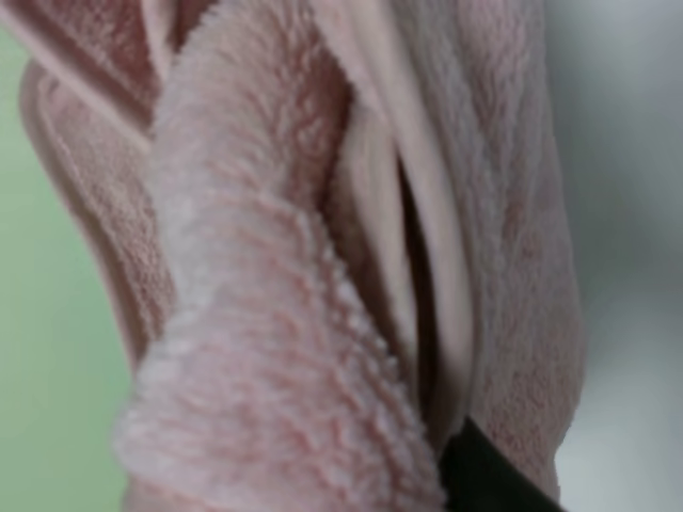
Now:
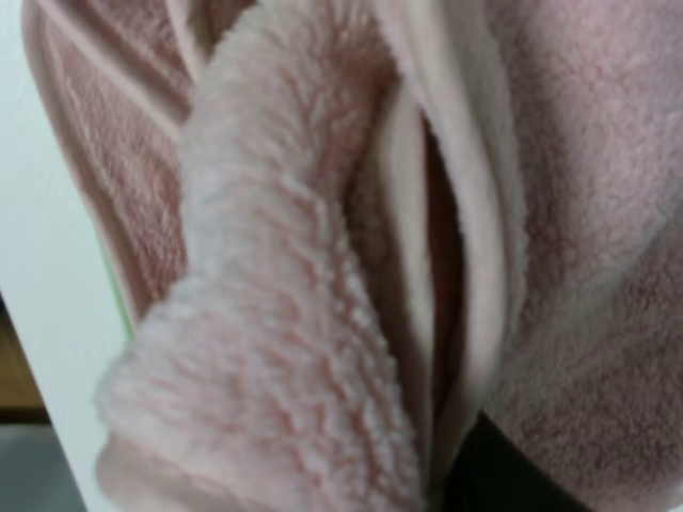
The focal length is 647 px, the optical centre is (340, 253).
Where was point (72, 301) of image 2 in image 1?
out of view
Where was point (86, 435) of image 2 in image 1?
out of view
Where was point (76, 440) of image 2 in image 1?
out of view
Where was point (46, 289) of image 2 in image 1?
out of view
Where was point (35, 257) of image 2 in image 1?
out of view
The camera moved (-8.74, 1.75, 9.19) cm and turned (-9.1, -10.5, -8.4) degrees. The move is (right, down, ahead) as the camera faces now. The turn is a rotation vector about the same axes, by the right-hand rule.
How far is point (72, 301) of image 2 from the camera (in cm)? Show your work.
Match in image 1: out of view, so can't triangulate
Estimated depth ~ 25.3 cm
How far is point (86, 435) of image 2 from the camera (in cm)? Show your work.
Match in image 1: out of view, so can't triangulate
Estimated depth ~ 27.8 cm
